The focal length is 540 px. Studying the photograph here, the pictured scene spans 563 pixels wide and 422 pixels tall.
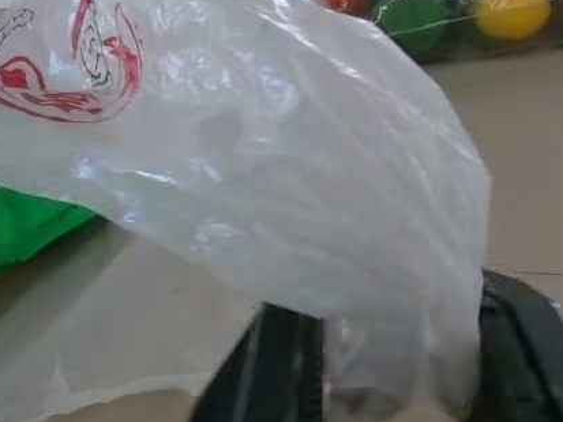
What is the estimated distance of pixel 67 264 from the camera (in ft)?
0.733

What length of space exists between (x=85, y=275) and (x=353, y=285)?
0.553 feet

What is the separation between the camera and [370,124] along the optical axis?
79 millimetres

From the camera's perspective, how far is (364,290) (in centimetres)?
6.9

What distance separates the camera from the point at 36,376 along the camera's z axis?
0.170 meters

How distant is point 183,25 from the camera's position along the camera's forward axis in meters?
0.117

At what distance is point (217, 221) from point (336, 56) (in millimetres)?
35

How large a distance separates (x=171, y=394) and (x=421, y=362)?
93 millimetres

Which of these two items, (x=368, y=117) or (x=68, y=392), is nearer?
(x=368, y=117)

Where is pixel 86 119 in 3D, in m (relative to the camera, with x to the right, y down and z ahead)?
(-0.044, -0.021, 0.128)

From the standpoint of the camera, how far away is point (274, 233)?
0.073m

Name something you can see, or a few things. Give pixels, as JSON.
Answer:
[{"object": "bag", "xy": [288, 149]}]

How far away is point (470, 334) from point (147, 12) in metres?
0.102

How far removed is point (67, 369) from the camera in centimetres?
16.8

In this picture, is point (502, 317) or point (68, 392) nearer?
point (502, 317)

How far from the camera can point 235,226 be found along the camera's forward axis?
76 mm

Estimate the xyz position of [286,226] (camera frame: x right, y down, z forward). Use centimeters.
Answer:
(0.1, 0.2, 7.3)

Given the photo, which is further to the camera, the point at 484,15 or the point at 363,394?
the point at 484,15
